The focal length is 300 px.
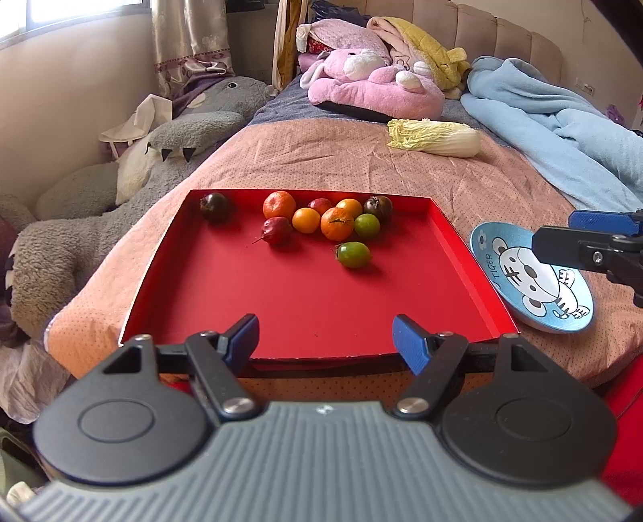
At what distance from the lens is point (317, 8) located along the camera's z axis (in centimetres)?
129.5

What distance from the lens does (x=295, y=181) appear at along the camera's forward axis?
0.456 m

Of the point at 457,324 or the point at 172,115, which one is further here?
the point at 172,115

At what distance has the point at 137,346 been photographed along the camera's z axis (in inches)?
3.14

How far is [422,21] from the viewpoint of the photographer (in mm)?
1483

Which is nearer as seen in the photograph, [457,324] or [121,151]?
[457,324]

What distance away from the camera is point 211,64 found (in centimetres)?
124.0

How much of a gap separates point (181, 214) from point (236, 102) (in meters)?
1.062

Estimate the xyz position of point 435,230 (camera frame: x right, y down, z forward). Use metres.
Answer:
(0.150, -0.023, 0.388)

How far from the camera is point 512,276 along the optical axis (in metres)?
0.340

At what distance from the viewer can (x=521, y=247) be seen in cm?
38.5

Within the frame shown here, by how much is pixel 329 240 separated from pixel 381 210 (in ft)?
0.252

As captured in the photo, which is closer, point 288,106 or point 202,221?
point 202,221

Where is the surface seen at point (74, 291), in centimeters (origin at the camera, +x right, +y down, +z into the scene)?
(-56.5, 9.9, 48.7)

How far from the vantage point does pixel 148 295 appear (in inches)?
9.21

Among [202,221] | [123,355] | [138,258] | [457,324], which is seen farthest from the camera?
[202,221]

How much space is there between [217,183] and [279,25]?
127.0 centimetres

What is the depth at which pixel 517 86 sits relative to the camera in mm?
734

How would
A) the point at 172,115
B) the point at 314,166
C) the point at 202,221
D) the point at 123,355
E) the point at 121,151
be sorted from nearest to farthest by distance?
1. the point at 123,355
2. the point at 202,221
3. the point at 314,166
4. the point at 121,151
5. the point at 172,115

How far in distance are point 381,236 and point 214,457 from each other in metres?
0.343

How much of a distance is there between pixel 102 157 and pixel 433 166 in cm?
131.4

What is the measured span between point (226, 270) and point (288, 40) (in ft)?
4.524

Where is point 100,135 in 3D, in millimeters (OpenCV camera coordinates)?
(-993, -494, 968)
